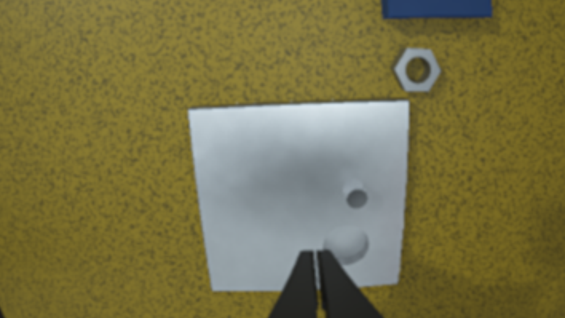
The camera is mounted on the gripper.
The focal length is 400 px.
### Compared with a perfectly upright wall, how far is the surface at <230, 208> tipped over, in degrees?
90

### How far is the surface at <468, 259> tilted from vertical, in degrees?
90

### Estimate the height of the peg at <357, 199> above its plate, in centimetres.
1.3

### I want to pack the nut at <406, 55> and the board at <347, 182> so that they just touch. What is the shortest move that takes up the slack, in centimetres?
0.5

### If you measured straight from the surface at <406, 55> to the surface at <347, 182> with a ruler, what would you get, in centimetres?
6.5

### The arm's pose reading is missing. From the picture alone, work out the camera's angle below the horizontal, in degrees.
72

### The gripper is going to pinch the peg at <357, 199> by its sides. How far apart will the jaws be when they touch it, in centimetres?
1.0

